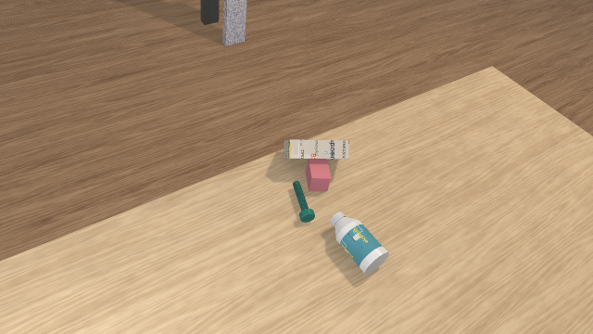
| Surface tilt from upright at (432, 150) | 90 deg |
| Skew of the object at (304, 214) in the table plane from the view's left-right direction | 75 deg |
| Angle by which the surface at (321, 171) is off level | 0 deg |
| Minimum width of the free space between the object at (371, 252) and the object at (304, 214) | 1.3 in |
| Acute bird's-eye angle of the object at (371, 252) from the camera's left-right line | 54 deg |
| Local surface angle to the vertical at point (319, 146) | 47 deg |
